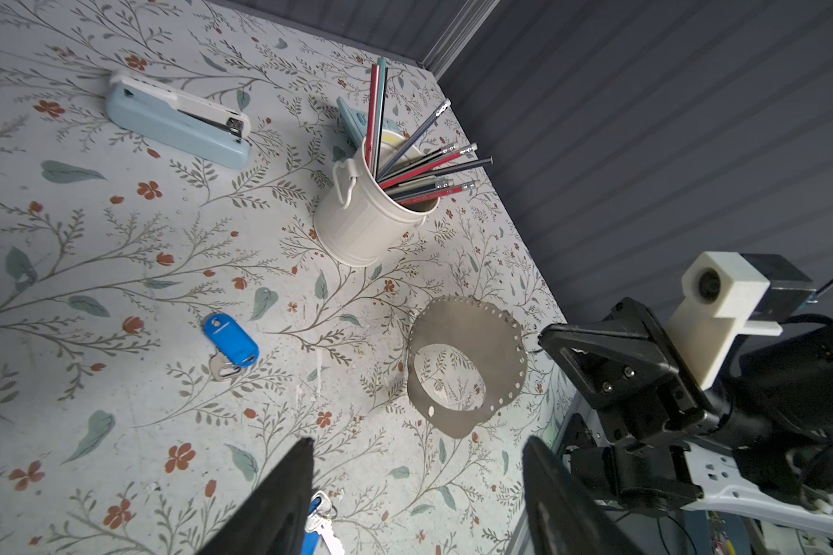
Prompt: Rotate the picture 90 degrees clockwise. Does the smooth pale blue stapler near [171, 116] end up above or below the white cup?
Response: Above.

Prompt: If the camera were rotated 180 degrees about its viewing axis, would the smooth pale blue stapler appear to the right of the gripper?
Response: Yes.

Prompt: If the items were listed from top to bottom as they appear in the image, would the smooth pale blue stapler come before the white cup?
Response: Yes.

